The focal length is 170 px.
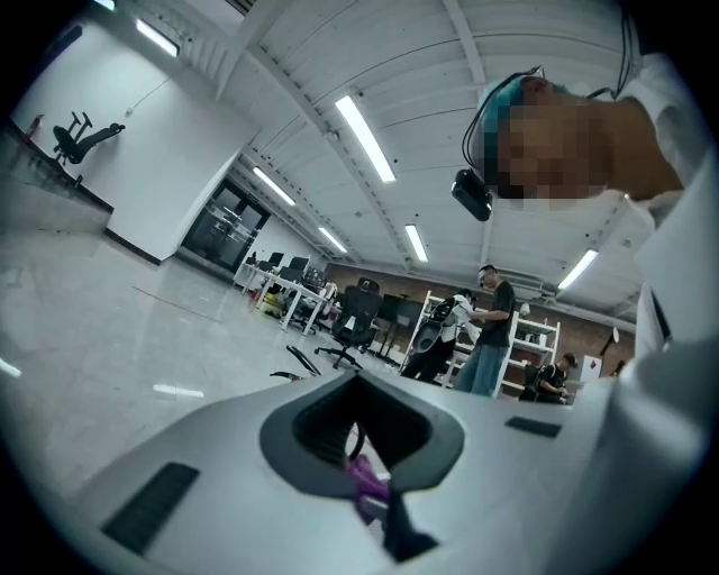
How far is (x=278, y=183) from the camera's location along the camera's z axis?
10.778 ft

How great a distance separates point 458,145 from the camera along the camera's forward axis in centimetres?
146.3

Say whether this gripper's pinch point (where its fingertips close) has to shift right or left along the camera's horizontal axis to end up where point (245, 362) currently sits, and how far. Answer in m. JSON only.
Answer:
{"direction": "left", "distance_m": 0.781}

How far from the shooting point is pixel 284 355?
1.478m

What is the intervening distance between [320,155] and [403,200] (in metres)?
1.645

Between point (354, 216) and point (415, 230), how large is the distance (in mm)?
1642

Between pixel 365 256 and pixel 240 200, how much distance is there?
4225 mm

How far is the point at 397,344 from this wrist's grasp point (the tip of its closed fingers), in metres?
4.465

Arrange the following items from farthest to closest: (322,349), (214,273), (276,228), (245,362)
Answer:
(276,228)
(214,273)
(322,349)
(245,362)

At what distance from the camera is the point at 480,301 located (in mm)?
3714

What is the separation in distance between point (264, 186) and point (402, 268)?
14.666 feet

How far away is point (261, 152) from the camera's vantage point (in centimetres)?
263.2

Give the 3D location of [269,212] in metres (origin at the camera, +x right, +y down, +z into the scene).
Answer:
(-2.778, -2.307, 4.578)

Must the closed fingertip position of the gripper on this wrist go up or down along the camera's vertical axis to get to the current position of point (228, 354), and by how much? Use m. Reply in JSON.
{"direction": "down", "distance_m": 0.397}

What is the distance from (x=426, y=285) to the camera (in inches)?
177.88

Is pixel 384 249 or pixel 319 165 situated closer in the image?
pixel 319 165

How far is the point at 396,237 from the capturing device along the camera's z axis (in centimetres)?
391.1

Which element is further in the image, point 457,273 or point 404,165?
point 457,273

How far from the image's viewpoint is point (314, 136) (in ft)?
6.732

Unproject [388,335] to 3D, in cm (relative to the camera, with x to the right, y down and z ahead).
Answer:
(75.3, 126.0, 435.0)

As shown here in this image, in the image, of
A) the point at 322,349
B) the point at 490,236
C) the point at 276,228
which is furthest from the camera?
the point at 276,228

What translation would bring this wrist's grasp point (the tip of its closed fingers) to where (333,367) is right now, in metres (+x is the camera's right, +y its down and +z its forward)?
(-0.307, 0.850, 1.677)

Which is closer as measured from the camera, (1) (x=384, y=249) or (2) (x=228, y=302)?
(2) (x=228, y=302)

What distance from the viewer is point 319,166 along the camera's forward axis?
105.75 inches

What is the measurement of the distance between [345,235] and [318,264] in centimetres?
157.3

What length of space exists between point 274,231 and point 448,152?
494.3 cm

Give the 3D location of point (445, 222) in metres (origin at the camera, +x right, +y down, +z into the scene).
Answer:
(1.576, -1.197, 2.804)
